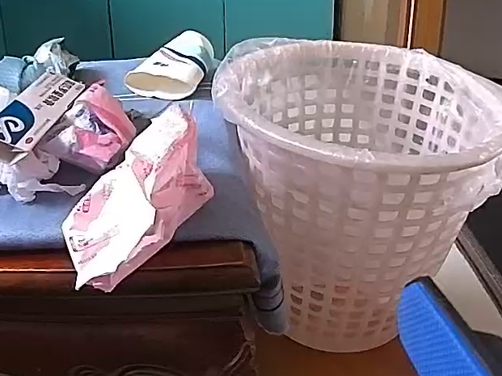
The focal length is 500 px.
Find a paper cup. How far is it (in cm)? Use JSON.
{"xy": [173, 68], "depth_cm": 52.7}
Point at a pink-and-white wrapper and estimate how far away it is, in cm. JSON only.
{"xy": [141, 197], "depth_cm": 25.6}
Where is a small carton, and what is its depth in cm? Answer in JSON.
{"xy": [31, 112], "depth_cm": 37.3}
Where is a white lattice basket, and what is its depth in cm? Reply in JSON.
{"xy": [367, 185], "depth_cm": 33.8}
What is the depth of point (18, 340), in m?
0.330
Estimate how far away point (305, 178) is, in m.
0.359
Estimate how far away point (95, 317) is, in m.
0.320
